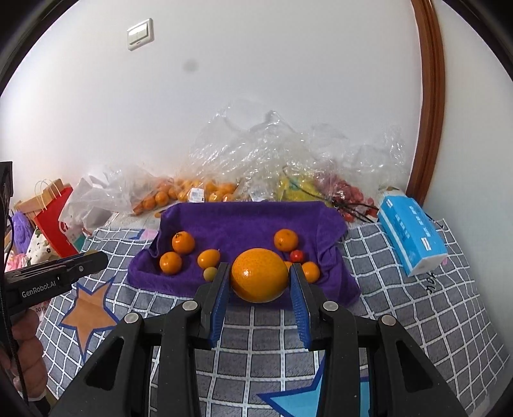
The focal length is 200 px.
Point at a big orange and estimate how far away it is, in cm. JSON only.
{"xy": [259, 275], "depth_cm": 10.6}
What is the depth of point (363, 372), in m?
0.164
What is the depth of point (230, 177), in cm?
47.3
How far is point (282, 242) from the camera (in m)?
0.328
